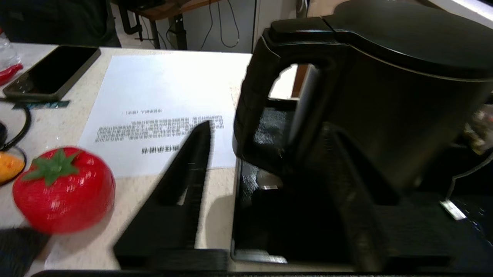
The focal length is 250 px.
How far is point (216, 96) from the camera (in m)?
0.404
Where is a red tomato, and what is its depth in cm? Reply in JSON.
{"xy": [63, 188], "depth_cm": 20.3}
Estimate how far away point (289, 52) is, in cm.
16.0
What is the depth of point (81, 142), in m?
0.314
